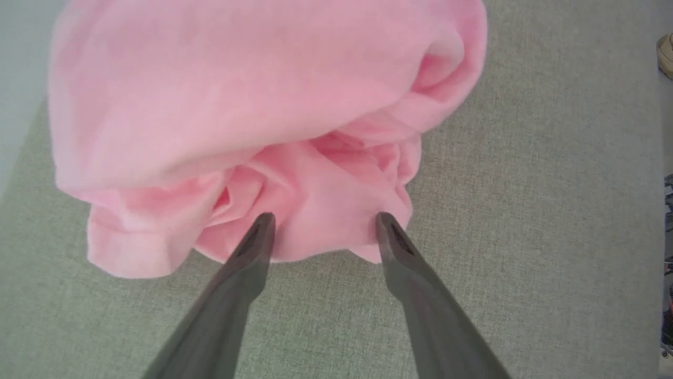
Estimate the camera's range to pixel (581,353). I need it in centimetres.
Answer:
Roughly 13.8 cm
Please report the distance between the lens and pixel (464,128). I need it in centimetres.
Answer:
Roughly 16.5 cm
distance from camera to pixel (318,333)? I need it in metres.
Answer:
Roughly 0.139 m
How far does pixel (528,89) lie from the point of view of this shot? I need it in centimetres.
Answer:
Roughly 17.0 cm
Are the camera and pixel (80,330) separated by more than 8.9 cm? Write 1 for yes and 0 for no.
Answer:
1
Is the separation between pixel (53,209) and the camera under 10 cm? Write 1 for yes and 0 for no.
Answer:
0
